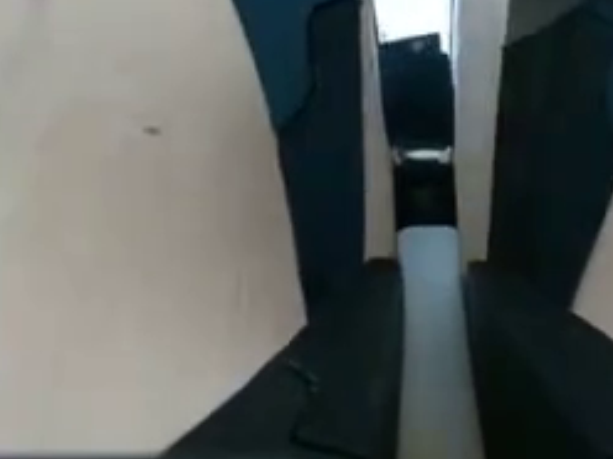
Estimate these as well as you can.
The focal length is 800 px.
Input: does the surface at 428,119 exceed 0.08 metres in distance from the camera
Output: yes
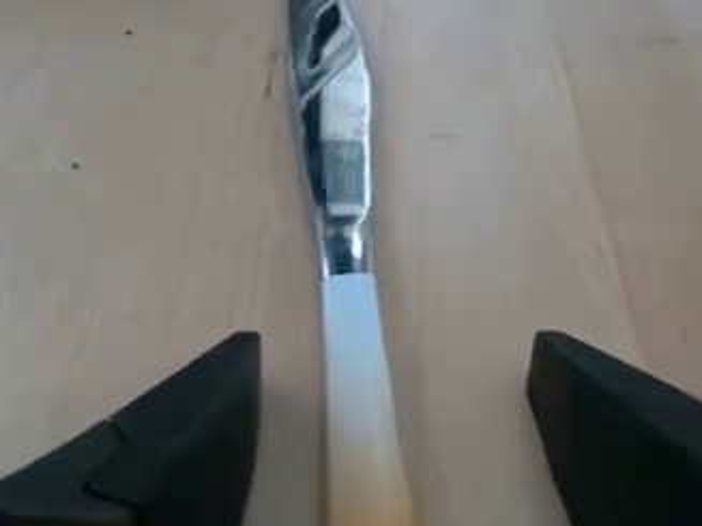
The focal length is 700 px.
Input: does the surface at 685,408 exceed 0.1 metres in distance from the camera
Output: no
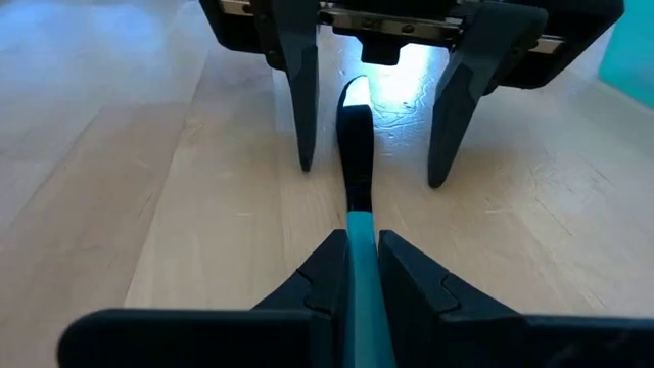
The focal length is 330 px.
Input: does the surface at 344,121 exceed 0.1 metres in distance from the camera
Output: yes
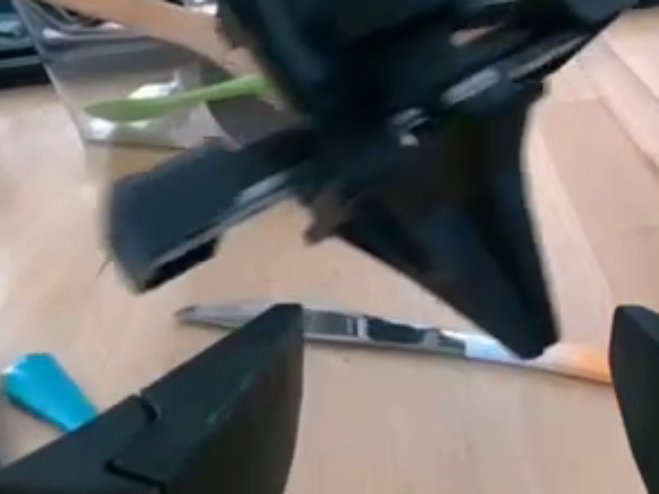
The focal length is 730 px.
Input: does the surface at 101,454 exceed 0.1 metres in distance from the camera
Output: no
